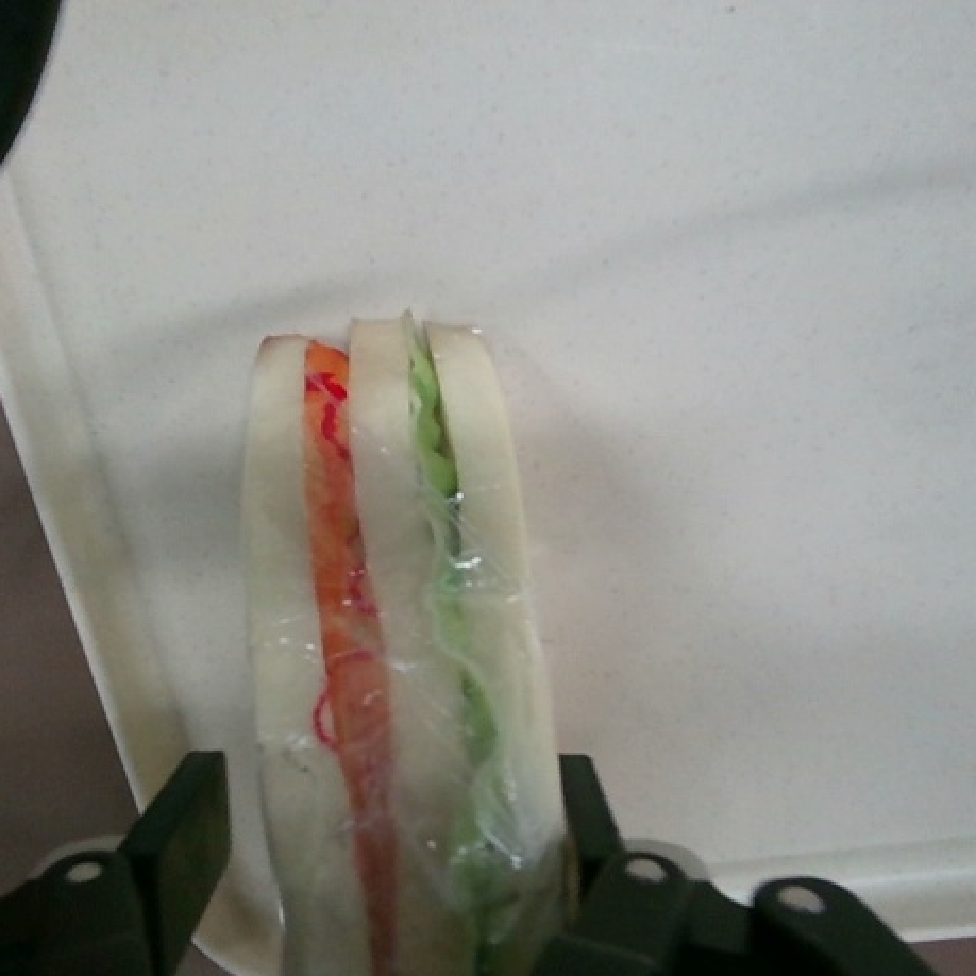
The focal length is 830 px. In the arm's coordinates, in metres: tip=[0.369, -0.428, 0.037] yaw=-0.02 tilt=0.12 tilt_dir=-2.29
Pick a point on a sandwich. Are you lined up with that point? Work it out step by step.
Sandwich: pixel (390, 679)
Where the gripper would land: (393, 785)
Offset right in the picture ≈ 0.005 m
Offset up in the picture ≈ 0.036 m
Picture right, in the arm's axes = (cos(yaw), sin(yaw)) = (cos(-0.02), sin(-0.02)) = (1.000, -0.020)
Picture up, in the arm's axes = (-sin(yaw), cos(yaw)) = (0.020, 1.000)
Move = offset right · picture right + offset up · picture up = 0.005 · (1.000, -0.020) + 0.036 · (0.020, 1.000) = (0.006, 0.036) m
Target = tip + move = (0.369, -0.428) + (0.006, 0.036) = (0.375, -0.392) m
Length of the move = √(0.006² + 0.036²) = 0.036 m
Lined up (within 0.02 m)? 0.036 ≥ 0.02, so no
